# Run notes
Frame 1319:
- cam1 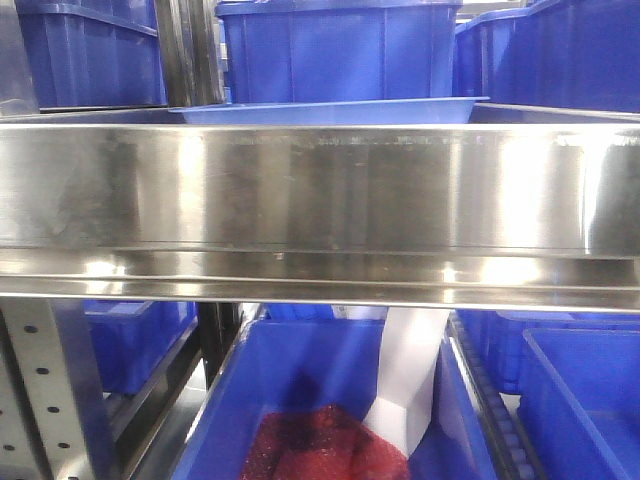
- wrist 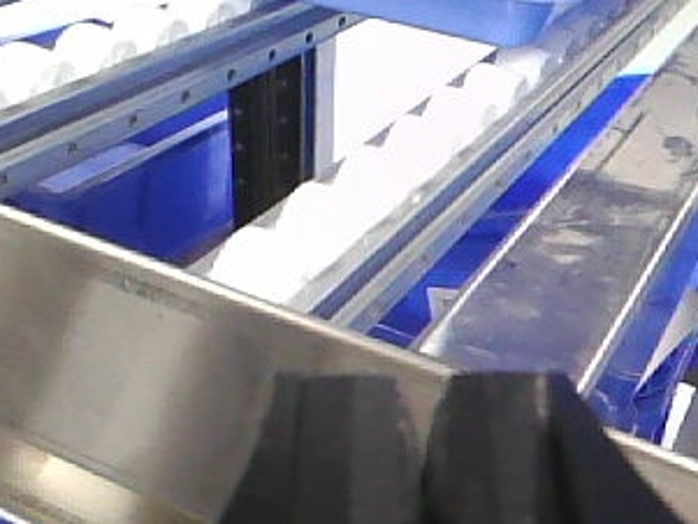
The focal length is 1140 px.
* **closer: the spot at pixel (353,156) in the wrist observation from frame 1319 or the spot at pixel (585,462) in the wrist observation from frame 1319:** spot at pixel (585,462) in the wrist observation from frame 1319
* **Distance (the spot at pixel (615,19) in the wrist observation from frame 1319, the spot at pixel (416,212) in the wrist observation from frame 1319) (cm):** 24.4
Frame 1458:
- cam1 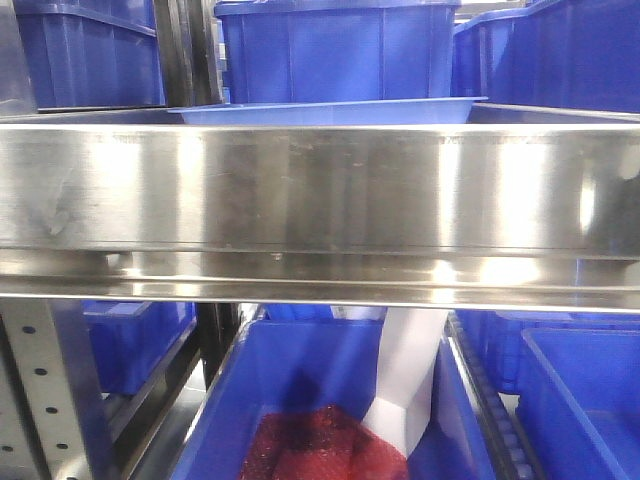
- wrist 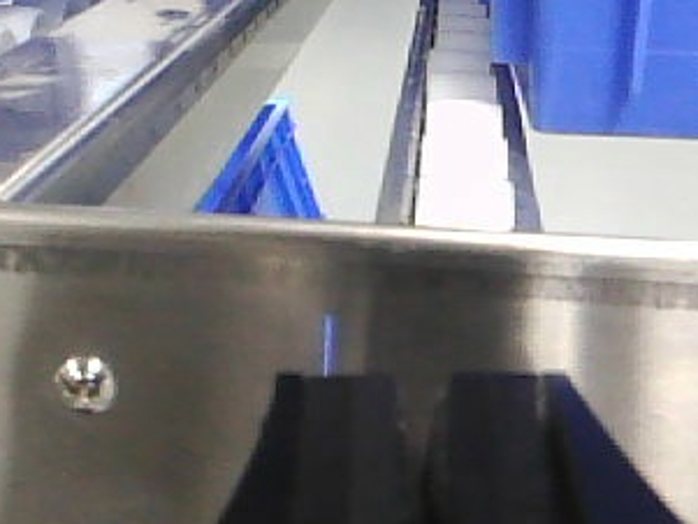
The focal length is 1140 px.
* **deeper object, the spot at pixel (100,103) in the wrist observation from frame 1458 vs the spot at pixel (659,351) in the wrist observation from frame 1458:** spot at pixel (100,103) in the wrist observation from frame 1458
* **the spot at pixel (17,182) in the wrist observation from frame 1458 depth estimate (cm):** 21.8
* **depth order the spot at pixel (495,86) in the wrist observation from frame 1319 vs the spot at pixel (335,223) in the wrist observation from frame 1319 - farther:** spot at pixel (495,86) in the wrist observation from frame 1319
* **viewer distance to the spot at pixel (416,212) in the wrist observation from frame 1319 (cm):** 37.8
